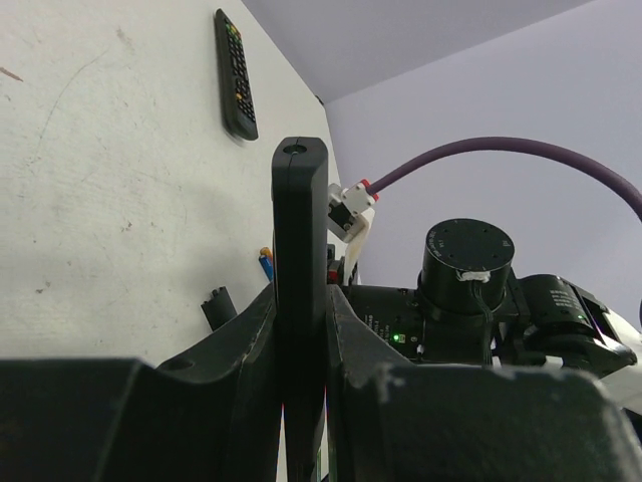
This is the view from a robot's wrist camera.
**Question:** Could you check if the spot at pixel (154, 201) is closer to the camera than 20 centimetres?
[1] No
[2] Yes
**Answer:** [1] No

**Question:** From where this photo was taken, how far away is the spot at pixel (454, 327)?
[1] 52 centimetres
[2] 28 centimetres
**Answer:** [2] 28 centimetres

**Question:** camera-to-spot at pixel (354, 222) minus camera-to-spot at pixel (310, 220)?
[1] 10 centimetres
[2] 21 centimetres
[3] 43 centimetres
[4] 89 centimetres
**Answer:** [2] 21 centimetres

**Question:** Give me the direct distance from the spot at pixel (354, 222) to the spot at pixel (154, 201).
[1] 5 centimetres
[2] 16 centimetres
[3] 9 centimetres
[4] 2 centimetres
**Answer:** [2] 16 centimetres

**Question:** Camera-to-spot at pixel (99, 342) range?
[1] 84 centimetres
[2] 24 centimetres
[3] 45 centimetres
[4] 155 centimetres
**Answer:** [2] 24 centimetres

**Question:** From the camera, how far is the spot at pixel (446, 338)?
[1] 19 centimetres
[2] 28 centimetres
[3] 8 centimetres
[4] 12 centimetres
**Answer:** [2] 28 centimetres

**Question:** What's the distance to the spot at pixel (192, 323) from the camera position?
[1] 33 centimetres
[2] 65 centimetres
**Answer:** [1] 33 centimetres

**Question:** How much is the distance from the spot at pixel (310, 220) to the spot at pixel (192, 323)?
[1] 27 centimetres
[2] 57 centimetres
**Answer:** [1] 27 centimetres

